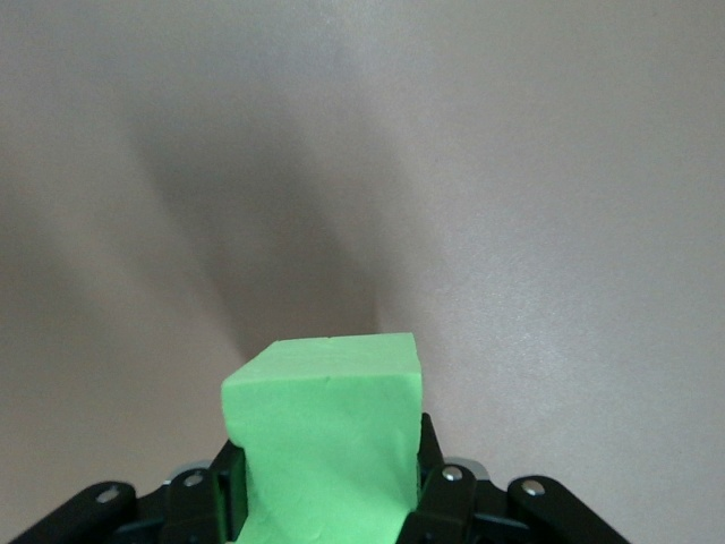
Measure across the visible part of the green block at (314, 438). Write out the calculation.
True size ≈ 5.4 cm
Edge pixels: (230, 438), (419, 438)
Apparent size = 419 − 230 = 189 px
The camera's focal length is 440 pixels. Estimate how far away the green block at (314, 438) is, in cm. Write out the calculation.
Distance = focal length × true size / apparent size = 440 × 5.4 / 189 = 12.6 cm
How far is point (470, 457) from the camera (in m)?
0.233
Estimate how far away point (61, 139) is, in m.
0.232
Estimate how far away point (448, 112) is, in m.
0.216
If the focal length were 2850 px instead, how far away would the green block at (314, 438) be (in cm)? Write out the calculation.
Distance = focal length × true size / apparent size = 2850 × 5.4 / 189 = 81.4 cm
